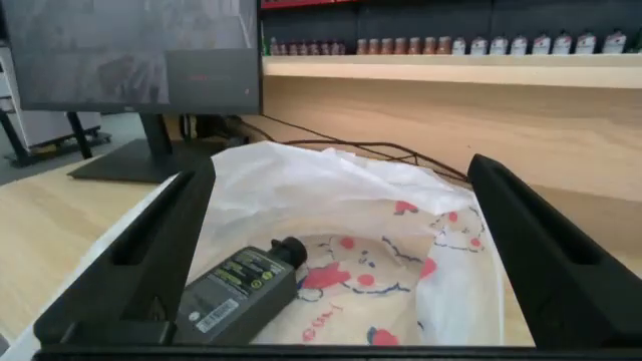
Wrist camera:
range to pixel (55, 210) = 50.2 centimeters.
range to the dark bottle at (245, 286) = 27.5 centimeters.
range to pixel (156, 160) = 62.6 centimeters.
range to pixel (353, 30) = 186.7 centimeters.
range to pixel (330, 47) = 179.8 centimeters.
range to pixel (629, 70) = 30.8 centimeters.
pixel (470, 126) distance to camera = 48.6 centimeters.
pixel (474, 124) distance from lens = 48.2 centimeters.
